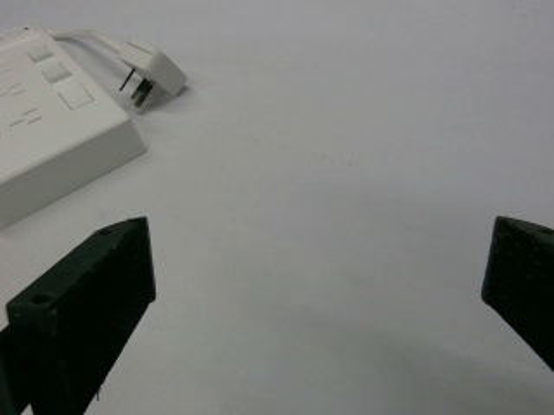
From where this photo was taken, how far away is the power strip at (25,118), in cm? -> Roughly 21.8 cm from the viewpoint.
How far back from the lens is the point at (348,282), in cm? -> Approximately 14.6 cm.
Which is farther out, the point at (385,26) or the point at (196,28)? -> Looks like the point at (196,28).
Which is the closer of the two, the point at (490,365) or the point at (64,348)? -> The point at (64,348) is closer to the camera.
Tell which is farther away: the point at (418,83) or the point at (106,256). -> The point at (418,83) sits farther back.
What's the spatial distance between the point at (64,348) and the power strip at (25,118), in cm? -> About 20.6 cm apart.
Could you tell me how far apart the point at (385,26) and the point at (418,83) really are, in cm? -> roughly 8.6 cm
